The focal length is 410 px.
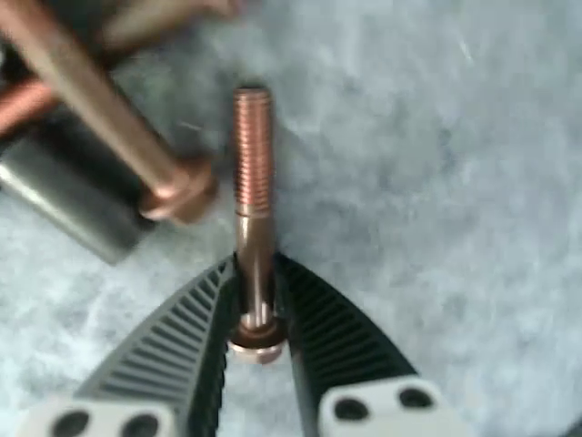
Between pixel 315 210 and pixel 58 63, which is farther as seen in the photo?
pixel 315 210

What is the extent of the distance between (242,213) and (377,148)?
38mm

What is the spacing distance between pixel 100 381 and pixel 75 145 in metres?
0.056

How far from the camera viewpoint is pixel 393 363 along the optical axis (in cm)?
8.7

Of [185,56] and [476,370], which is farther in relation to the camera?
[476,370]

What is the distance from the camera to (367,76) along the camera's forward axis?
0.305ft

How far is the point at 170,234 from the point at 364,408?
70 mm

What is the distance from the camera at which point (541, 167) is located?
106mm

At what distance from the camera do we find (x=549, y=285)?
125 mm

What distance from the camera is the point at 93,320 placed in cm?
13.2

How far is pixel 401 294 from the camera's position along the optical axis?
0.126 meters

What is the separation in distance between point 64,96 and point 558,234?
128 millimetres

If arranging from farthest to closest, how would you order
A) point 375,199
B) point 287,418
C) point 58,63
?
point 287,418 > point 375,199 > point 58,63

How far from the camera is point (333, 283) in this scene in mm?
125

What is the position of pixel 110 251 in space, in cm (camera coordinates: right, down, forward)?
(-4.4, 0.8, 10.4)

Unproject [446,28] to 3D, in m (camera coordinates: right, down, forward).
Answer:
(0.034, -0.040, 0.088)

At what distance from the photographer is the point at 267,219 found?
0.108 metres

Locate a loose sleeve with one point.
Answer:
(74,205)

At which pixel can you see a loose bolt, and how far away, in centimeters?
(101, 109), 8.4 centimeters
